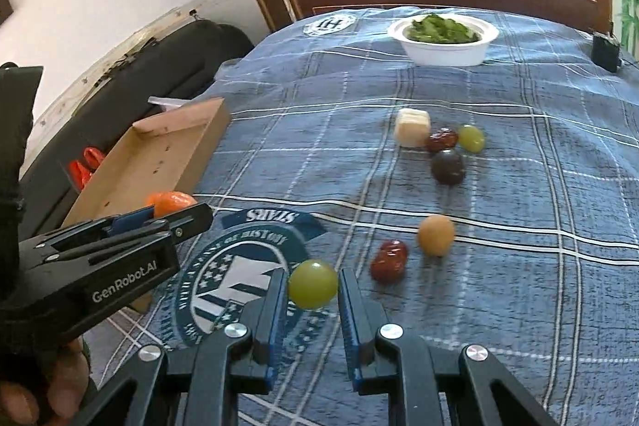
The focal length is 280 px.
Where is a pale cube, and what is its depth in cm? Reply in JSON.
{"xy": [412, 127], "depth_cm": 22.4}
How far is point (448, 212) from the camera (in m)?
0.185
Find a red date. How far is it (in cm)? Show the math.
Pixel: (389, 261)
Edge pixels: (387, 251), (387, 284)
Size in the image = 284 − 251 = 33 px
Actual size ≈ 2.0 cm
Distance = focal length × actual size ÷ size in the image = 280 × 2.0 ÷ 33 = 17.0 cm
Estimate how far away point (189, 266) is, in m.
0.228
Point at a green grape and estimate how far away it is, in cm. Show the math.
Pixel: (312, 282)
Edge pixels: (313, 259), (313, 309)
Size in the image = 309 − 259 = 50 px
Actual size ≈ 2.2 cm
Distance = focal length × actual size ÷ size in the image = 280 × 2.2 ÷ 50 = 12.3 cm
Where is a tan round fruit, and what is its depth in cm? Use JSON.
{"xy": [435, 233], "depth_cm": 16.0}
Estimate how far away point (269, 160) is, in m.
0.289
